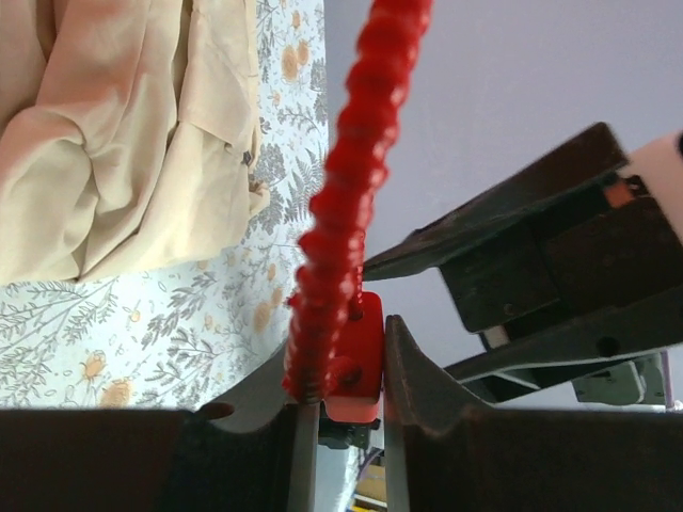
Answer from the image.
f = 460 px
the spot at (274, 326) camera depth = 23.5 inches
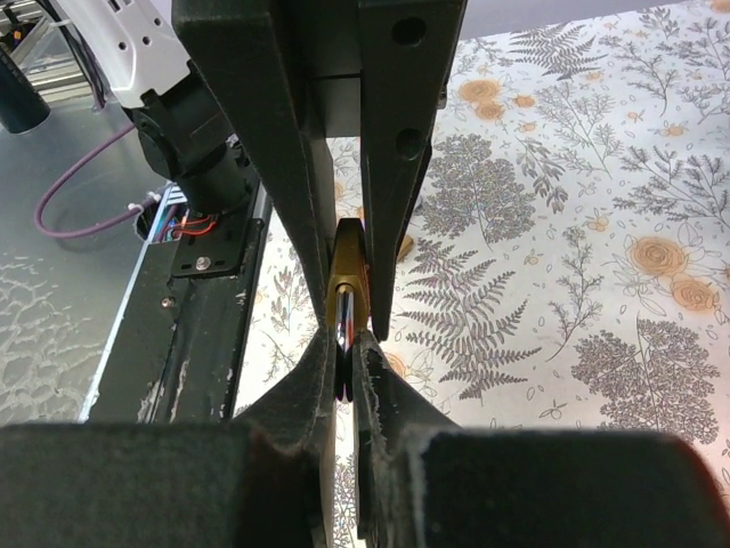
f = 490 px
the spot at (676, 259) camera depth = 15.3 inches
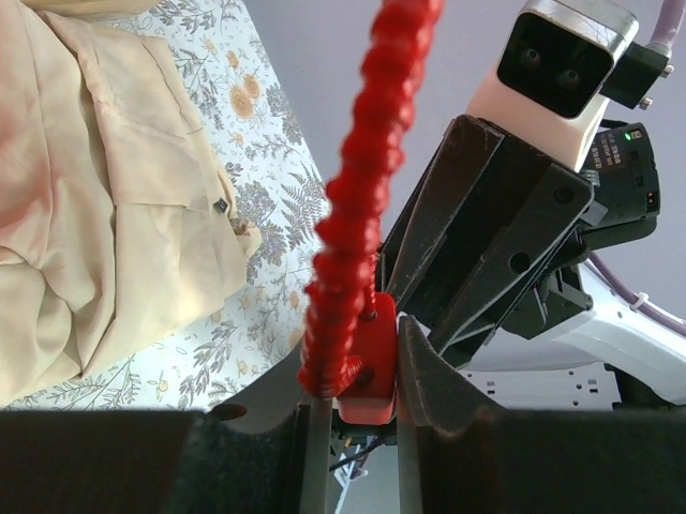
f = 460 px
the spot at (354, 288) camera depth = 2.6 inches
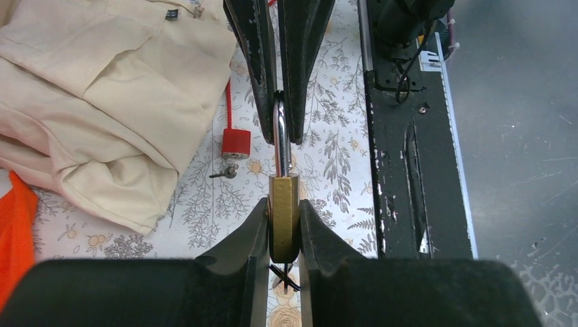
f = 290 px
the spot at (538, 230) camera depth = 15.6 inches
